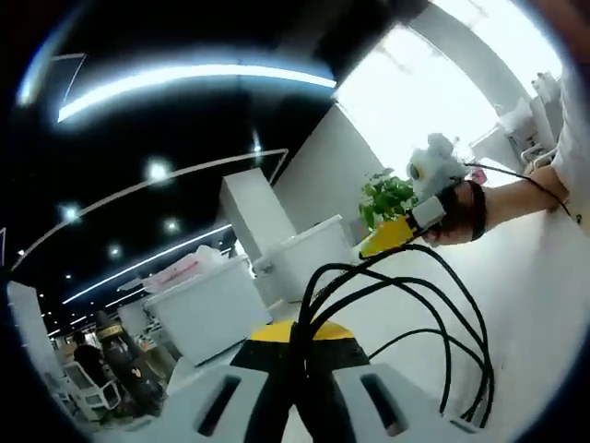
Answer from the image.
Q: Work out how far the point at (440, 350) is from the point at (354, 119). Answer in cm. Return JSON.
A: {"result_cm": 291}
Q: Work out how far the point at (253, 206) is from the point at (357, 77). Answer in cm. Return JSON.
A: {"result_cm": 251}
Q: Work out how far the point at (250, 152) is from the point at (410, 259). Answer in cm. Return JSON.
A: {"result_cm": 316}
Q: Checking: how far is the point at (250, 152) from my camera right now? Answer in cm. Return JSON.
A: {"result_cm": 309}
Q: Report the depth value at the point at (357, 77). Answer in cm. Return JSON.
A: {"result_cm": 210}
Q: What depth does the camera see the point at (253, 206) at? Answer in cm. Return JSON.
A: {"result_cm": 297}
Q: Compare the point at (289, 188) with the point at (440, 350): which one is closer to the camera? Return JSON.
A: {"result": "point at (440, 350)"}
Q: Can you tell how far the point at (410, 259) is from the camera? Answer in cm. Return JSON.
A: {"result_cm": 49}
